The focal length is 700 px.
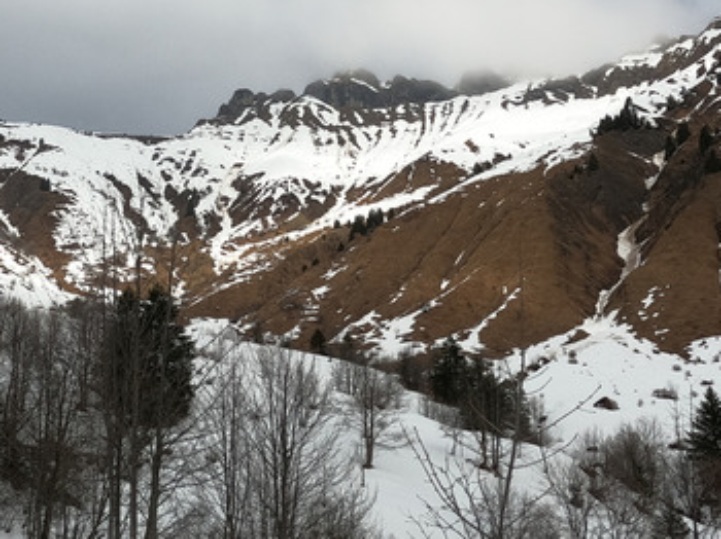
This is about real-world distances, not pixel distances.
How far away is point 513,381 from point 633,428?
1935 inches

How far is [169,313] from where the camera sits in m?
17.1

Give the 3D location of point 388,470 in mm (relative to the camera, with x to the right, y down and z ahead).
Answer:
(1483, 11803, 40977)

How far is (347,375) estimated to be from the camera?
174 feet

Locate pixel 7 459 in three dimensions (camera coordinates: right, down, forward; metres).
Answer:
(-13.79, 7.45, 26.10)

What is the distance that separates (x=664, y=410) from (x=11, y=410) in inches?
2006

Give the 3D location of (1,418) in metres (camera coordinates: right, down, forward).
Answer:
(-14.91, 6.21, 27.76)

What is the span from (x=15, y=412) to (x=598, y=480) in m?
33.2

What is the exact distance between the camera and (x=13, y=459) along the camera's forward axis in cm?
2583

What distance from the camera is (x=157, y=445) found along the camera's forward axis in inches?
660

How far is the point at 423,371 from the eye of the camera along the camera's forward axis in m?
79.5

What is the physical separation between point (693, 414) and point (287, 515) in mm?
37657

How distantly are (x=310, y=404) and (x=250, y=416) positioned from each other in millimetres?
2193

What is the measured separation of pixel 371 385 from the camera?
44.4 meters

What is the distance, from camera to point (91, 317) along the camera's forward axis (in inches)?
664

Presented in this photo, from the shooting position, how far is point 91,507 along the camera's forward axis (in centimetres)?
2102

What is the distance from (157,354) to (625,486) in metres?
31.8

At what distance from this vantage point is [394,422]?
44965 mm
